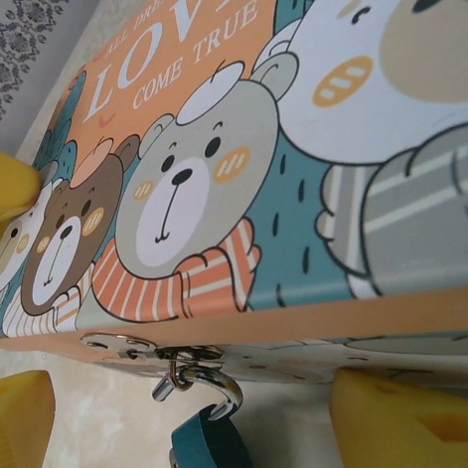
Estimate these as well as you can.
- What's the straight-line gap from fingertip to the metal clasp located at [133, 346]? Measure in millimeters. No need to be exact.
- 18 millimetres.
